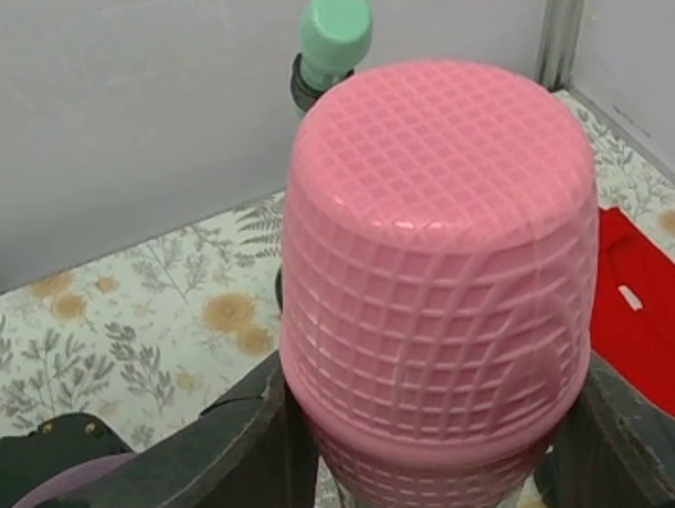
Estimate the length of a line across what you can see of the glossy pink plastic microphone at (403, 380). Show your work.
Actual size ≈ 4.0 cm
Opposite edges: (286, 379), (582, 384)
Apparent size = √((582 - 286)² + (384 - 379)²) = 296 px
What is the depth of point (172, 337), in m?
0.704
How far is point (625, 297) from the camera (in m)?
0.734
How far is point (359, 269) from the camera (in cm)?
9.0
